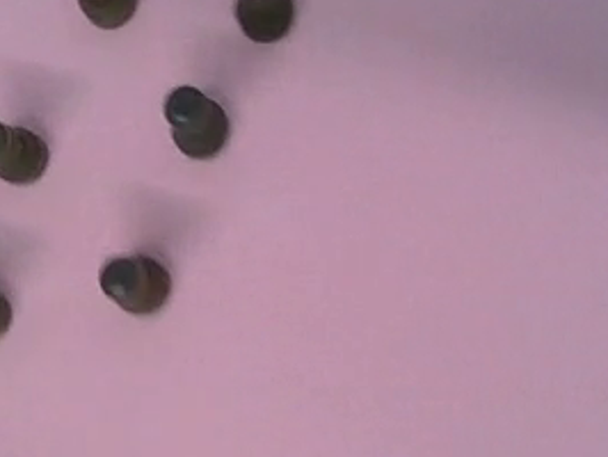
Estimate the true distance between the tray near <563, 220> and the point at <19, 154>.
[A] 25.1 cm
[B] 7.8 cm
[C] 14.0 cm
C

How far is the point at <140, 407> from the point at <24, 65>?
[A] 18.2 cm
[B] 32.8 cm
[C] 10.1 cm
C

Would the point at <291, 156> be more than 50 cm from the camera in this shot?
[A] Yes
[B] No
B

